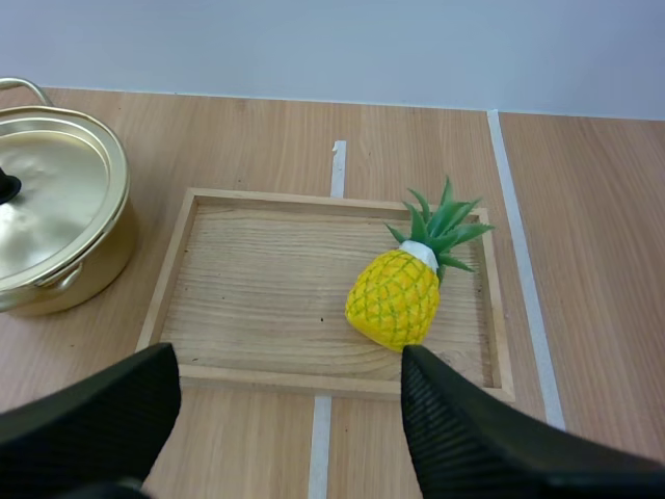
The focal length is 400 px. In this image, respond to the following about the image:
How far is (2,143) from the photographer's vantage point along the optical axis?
1.012 ft

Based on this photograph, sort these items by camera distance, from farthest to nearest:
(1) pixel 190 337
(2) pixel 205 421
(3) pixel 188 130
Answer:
(3) pixel 188 130 → (1) pixel 190 337 → (2) pixel 205 421

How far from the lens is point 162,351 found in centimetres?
10.7

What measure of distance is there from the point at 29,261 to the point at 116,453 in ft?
0.77

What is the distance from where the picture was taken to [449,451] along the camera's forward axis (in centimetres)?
7.9

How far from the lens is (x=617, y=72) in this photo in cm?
39.3

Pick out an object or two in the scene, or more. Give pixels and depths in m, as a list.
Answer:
- wooden tray (259, 281): 0.324 m
- pineapple (395, 301): 0.256 m

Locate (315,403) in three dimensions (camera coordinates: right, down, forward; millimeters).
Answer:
(-14, 107, 286)

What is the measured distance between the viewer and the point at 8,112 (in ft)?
1.04

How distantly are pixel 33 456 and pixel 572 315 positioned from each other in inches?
13.88

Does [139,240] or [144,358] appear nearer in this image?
[144,358]

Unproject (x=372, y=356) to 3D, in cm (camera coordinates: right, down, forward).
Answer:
(2.7, 7.5, 29.5)

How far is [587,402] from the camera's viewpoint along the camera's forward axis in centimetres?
28.8

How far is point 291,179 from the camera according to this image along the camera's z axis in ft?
1.27

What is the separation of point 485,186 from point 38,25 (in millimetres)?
458

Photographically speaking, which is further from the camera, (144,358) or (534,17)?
(534,17)

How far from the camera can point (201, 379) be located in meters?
0.28

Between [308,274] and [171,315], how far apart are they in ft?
0.36
